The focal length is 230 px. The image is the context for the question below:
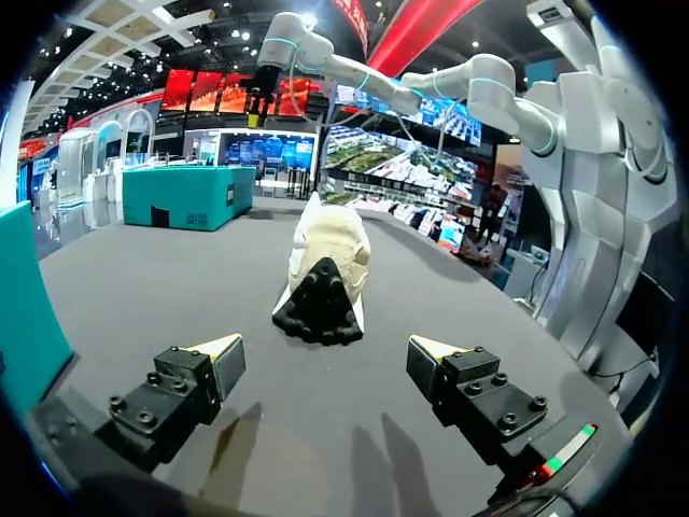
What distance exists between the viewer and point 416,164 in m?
2.60

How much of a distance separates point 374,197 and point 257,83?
90.53 inches

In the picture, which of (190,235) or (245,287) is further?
(190,235)

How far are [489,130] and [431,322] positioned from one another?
4905mm

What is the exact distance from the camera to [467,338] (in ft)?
0.76

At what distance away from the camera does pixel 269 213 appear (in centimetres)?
69.3

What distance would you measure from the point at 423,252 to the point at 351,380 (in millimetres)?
445

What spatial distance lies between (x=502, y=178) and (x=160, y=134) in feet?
25.55

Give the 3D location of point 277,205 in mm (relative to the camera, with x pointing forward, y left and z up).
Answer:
(854, 235, 206)

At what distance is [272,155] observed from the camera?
197.00 inches

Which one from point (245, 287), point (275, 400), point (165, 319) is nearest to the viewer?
point (275, 400)

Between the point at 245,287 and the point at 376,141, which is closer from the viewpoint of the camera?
the point at 245,287

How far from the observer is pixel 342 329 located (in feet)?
0.66

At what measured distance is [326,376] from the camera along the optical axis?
0.17m

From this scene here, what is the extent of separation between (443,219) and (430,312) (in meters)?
3.03

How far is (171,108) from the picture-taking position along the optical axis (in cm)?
359.3

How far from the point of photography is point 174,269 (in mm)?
272

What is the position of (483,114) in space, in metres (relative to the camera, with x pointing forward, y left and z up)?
(0.369, -0.341, 0.333)

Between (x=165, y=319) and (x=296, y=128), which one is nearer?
(x=165, y=319)

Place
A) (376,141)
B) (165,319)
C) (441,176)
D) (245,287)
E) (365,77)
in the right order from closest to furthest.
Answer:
(165,319) < (245,287) < (365,77) < (376,141) < (441,176)

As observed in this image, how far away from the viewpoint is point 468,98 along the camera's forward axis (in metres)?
0.37

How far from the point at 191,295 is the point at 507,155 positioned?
4.88 metres

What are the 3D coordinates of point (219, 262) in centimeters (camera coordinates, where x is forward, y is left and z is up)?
(32.4, 18.5, -0.7)
